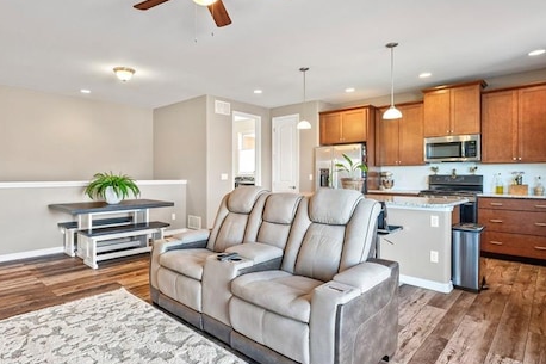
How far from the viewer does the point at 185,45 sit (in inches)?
138

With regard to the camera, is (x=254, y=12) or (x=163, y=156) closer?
(x=254, y=12)

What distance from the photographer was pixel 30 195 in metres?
4.34

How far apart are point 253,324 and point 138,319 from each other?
3.93 feet

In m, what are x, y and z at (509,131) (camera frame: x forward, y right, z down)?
(4.98, 3.30, -0.72)

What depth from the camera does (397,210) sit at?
3.86 metres

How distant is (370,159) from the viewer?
6.05m

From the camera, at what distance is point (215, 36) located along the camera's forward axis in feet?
10.7

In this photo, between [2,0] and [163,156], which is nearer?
[2,0]

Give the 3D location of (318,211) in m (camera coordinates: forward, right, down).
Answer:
(2.57, 0.34, 0.23)

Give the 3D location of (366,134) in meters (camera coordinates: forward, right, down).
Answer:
(5.97, 1.62, -0.86)

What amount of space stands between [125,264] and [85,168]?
2.69m

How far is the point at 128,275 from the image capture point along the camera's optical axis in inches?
147

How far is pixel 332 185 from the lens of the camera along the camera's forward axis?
6142mm

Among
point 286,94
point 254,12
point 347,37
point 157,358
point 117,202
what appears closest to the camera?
point 157,358

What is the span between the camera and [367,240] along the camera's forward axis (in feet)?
7.67

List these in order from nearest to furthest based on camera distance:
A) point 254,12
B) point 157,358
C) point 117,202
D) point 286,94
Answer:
point 157,358 → point 254,12 → point 117,202 → point 286,94

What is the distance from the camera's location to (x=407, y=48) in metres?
3.87

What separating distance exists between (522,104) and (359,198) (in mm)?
3826

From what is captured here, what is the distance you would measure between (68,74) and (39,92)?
53.8 inches

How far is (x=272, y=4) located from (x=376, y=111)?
400 cm

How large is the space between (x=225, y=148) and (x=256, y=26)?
3.25 m
